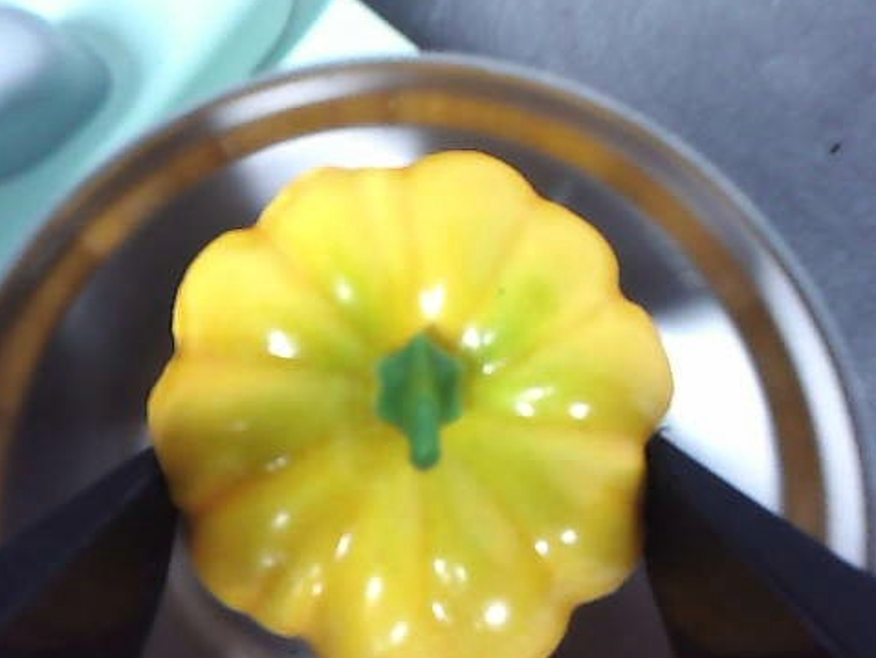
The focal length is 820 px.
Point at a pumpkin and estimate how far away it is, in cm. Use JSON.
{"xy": [415, 416], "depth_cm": 9.8}
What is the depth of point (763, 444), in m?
0.139
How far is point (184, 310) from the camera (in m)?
0.111
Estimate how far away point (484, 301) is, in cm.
10.8
